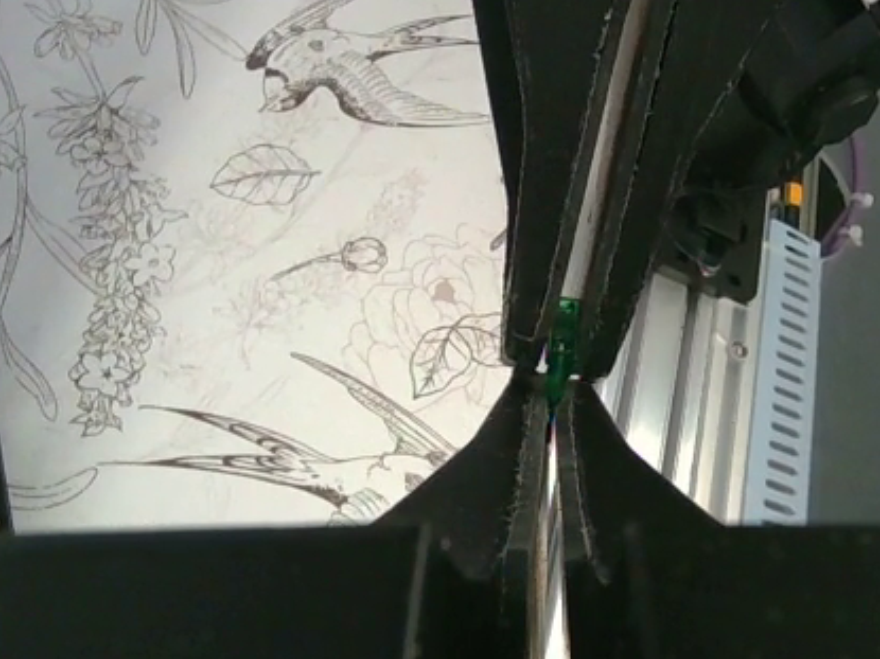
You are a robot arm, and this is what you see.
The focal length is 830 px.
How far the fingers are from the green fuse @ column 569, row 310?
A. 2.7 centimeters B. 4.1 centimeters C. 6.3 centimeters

A

